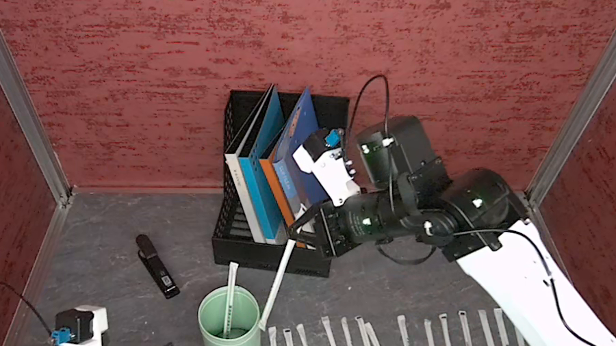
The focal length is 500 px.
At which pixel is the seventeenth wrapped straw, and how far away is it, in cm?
(234, 267), 85.4 cm
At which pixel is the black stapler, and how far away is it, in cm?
(148, 253), 106.9 cm
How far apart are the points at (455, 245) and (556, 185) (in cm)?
89.6
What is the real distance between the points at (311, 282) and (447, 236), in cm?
62.2
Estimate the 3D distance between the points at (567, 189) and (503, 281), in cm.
85.1
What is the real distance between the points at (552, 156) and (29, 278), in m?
1.238
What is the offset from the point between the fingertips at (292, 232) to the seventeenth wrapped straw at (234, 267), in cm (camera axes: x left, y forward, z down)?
9.5, 18.4, 5.9
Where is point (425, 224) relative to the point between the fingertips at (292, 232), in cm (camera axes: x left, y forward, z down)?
-11.9, -20.2, -0.4
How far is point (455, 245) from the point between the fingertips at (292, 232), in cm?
24.9
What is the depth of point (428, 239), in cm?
47.7
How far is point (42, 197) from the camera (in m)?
1.189
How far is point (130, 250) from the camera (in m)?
1.112
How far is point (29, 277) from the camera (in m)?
1.126
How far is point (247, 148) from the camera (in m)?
0.883
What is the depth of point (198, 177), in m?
1.242
